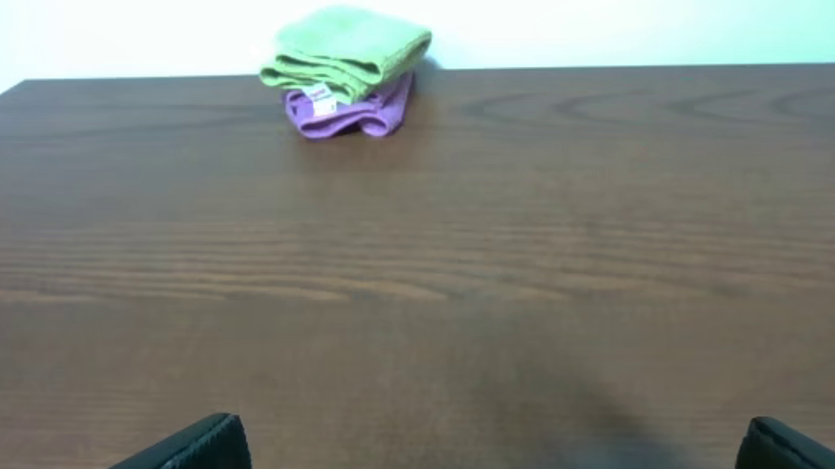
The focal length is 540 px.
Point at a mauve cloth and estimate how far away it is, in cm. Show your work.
Location: (376, 113)
Edges: (290, 120), (405, 102)
Apparent size = √((405 − 290)² + (120 − 102)²) = 116 px
Physical size ≈ 10.2 cm
Distance = focal length × physical size ÷ apparent size = 540 × 10.2 ÷ 116 = 47.5 cm
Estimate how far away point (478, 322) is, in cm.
31.0
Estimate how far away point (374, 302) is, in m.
0.324
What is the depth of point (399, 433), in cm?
25.8
